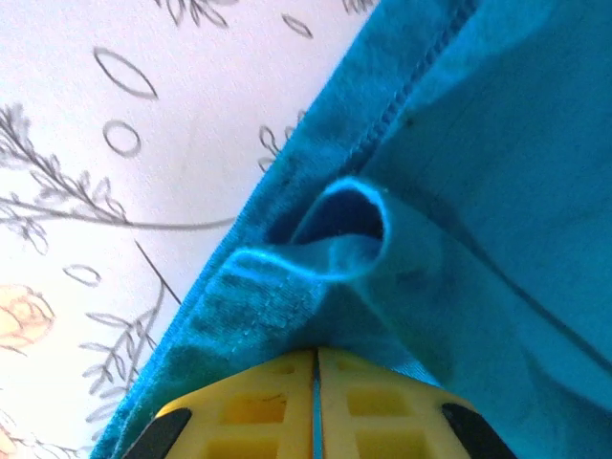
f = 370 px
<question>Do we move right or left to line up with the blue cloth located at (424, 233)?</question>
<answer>right</answer>
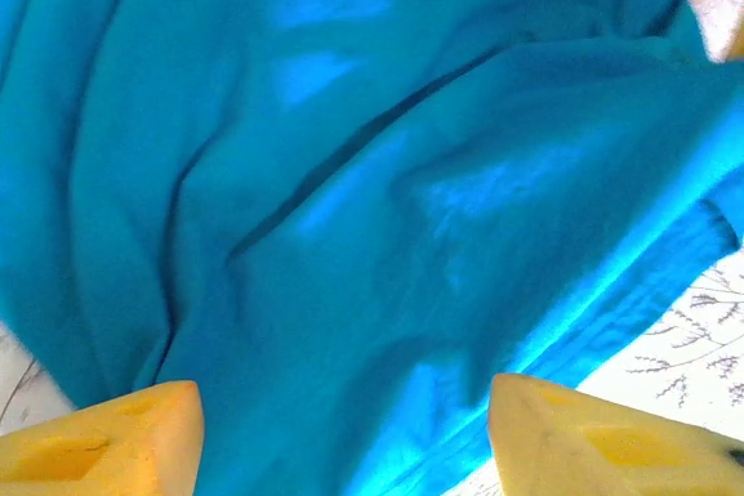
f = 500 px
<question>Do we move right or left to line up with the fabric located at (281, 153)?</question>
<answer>left</answer>
